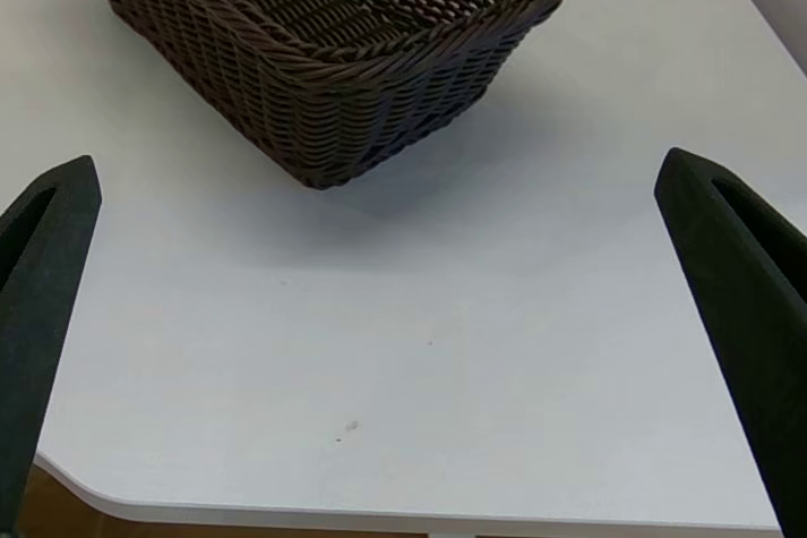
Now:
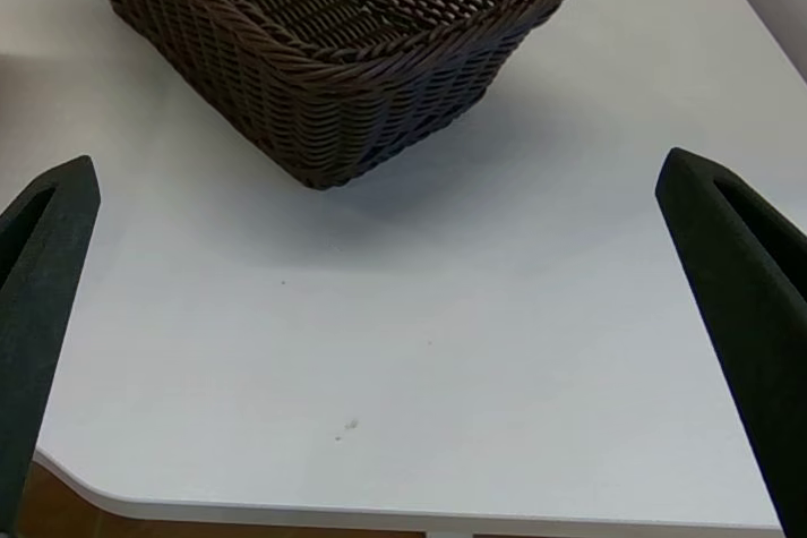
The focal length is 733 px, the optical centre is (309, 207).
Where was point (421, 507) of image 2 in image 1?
[421, 510]
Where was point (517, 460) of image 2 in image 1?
[518, 461]
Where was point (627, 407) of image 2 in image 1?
[628, 407]
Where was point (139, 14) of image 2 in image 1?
[138, 13]
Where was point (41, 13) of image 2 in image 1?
[39, 13]
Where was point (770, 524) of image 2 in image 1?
[768, 525]
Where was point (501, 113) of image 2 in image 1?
[502, 111]
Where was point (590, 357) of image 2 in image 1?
[591, 357]
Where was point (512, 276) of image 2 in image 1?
[512, 276]
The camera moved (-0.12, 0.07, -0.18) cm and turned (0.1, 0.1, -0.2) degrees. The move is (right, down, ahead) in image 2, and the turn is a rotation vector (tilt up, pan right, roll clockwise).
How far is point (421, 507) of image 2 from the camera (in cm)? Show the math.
In image 1: (421, 510)
Lens distortion: small
With the camera's turn undone = (421, 510) rotated by (-0.1, -0.1, 0.2) degrees = (419, 512)
Disparity in y = 512 - 507 = 5 px, too small to triangulate
Depth ≈ 26.0 cm
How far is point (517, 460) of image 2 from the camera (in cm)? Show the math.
In image 1: (518, 461)
Lens distortion: small
With the camera's turn undone = (518, 461) rotated by (-0.1, -0.1, 0.2) degrees = (516, 463)
Disparity in y = 463 - 460 = 3 px, too small to triangulate
Depth ≈ 27.5 cm
